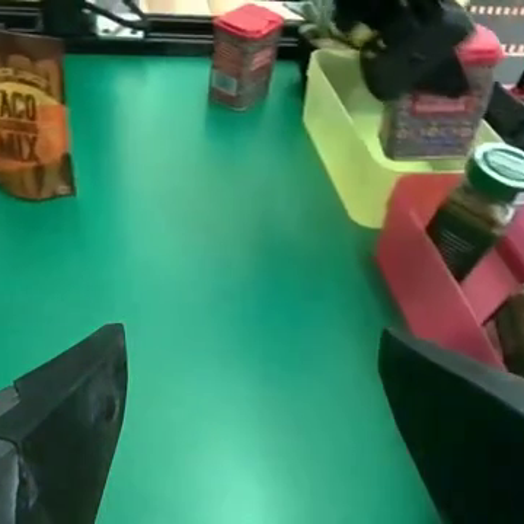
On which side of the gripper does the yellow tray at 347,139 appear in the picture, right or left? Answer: Right
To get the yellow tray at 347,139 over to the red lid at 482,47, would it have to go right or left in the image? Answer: Right
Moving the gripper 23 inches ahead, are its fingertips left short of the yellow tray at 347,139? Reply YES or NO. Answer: NO
